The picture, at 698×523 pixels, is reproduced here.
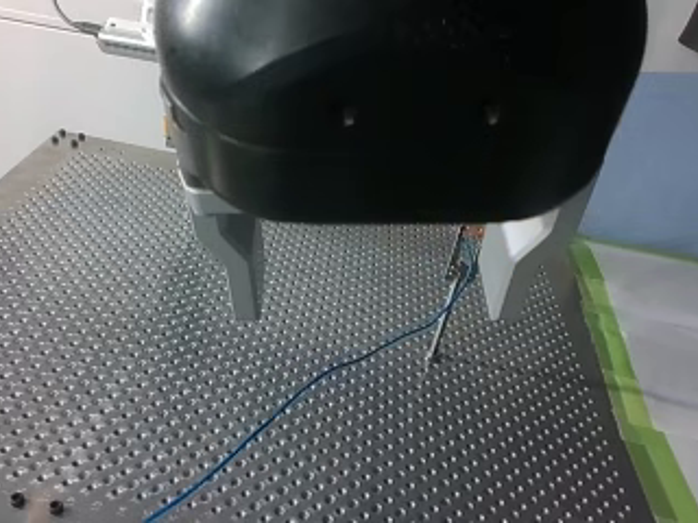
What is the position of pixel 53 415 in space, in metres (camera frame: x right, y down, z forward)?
(-0.258, 0.134, 0.568)

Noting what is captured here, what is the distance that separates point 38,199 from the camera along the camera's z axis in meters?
0.87

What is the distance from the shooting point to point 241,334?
710 mm

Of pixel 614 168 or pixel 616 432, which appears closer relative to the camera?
pixel 616 432

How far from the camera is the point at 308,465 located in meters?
0.58

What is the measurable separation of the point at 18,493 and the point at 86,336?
0.19 m

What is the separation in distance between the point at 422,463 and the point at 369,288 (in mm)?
279

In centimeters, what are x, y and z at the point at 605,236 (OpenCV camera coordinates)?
(46.0, -4.5, 121.7)

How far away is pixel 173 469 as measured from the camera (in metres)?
0.55

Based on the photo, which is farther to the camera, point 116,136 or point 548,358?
point 116,136

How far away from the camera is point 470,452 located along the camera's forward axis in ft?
2.06

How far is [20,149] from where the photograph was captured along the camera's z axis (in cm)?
158.2

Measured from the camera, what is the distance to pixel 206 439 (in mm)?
579

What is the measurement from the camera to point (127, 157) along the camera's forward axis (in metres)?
1.02

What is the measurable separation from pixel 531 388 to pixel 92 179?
655 mm

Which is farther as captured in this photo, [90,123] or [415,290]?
[90,123]

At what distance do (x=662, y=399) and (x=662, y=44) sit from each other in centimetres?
109.2
